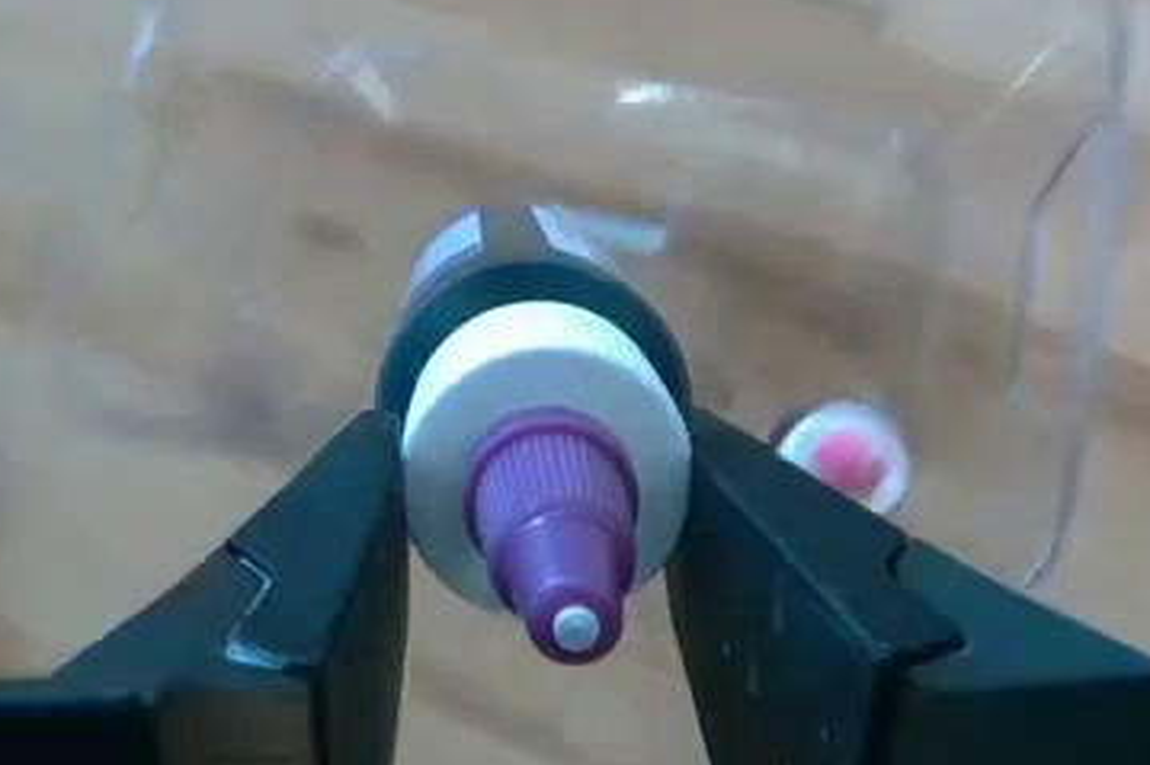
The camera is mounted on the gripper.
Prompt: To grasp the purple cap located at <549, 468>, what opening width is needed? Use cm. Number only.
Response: 1.3

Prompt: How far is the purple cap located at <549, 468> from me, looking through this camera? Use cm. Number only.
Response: 8.8

